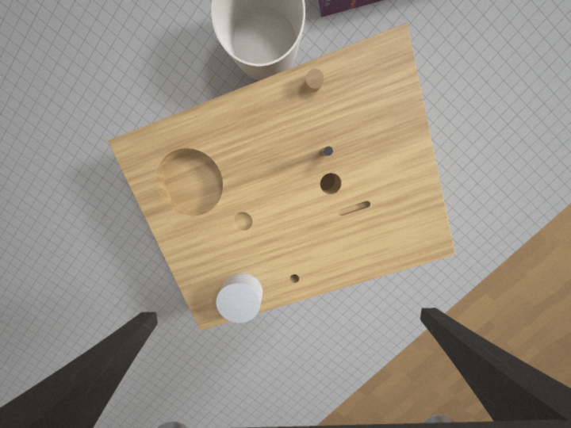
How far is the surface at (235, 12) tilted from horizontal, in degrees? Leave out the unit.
85

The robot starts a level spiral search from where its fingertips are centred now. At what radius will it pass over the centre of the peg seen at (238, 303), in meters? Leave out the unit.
0.065

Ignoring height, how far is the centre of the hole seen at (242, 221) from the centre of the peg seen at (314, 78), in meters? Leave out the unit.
0.108

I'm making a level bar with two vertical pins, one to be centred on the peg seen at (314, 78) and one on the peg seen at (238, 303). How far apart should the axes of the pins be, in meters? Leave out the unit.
0.164

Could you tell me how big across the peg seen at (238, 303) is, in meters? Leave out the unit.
0.033

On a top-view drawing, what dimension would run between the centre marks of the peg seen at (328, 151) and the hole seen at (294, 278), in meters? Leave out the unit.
0.100

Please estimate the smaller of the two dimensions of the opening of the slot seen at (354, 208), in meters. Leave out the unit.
0.005

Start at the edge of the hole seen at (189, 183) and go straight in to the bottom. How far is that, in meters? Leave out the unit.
0.013

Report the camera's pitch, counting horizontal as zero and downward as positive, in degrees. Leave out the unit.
77

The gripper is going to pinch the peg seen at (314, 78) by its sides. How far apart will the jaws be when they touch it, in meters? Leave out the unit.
0.011

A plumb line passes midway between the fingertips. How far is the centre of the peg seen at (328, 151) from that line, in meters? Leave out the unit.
0.062

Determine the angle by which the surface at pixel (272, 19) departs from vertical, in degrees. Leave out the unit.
90

